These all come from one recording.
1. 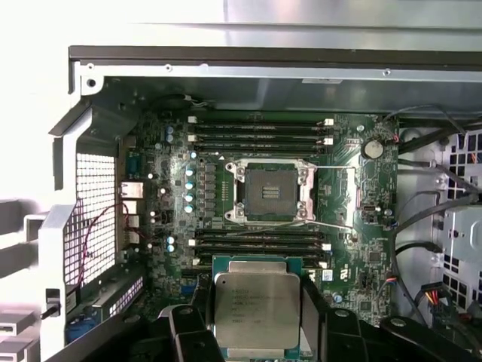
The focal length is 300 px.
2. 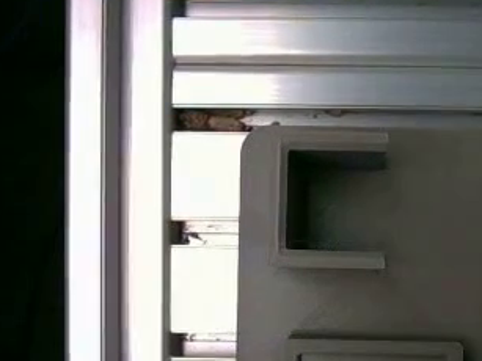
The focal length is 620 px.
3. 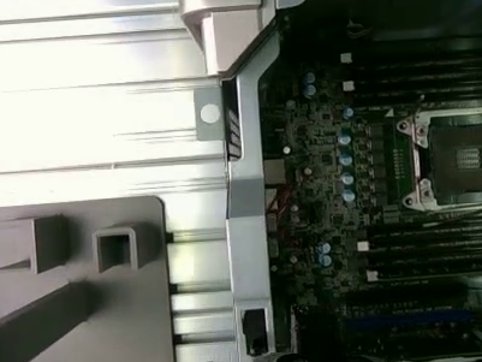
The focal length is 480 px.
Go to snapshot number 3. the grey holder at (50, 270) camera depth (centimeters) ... 36
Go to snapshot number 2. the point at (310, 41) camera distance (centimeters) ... 23
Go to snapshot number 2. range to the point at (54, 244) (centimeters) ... 110
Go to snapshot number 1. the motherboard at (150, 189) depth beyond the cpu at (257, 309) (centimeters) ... 19
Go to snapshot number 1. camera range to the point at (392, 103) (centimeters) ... 27
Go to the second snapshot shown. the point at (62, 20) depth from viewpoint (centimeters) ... 114
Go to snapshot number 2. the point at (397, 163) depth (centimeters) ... 21
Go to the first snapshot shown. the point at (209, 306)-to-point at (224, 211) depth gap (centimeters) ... 21
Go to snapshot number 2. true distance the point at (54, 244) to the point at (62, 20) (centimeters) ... 38
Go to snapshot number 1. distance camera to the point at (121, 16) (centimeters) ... 35
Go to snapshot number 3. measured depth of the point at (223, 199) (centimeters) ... 37
